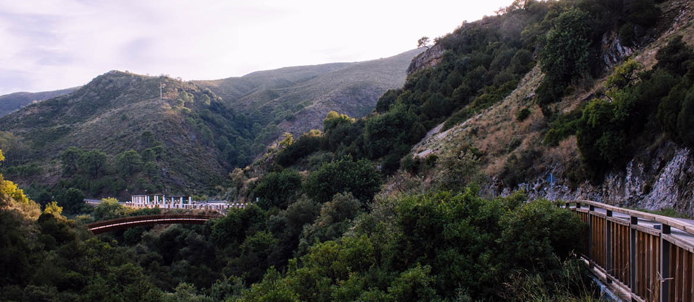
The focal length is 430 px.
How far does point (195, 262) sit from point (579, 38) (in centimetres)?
3377

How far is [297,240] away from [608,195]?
64.8ft

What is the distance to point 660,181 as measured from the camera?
13.3 meters

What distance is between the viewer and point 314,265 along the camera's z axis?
46.7 feet

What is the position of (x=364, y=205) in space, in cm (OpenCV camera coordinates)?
(121, 378, 2957)

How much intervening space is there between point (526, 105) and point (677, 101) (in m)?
13.8

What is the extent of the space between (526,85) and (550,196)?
48.5 ft

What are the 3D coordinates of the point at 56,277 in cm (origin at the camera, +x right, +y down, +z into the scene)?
(-1845, 803, 2725)

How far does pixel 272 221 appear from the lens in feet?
110

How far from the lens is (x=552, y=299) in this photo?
267 inches

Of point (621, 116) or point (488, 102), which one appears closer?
point (621, 116)

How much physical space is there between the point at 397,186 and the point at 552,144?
10004 mm

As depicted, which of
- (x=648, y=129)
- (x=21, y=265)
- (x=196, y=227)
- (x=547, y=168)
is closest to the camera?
(x=648, y=129)

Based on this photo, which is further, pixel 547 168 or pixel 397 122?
pixel 397 122

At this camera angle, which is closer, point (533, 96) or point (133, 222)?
point (533, 96)

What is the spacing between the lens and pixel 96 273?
29.1 metres

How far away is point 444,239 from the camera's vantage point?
419 inches

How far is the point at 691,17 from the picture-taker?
64.2ft

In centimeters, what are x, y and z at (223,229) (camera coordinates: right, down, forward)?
(-1078, 685, 3731)

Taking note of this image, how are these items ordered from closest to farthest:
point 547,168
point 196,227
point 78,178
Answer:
point 547,168, point 196,227, point 78,178

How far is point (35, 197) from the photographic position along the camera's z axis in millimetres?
64249

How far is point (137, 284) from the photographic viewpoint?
23.3 metres

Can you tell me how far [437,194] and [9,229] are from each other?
3028 centimetres
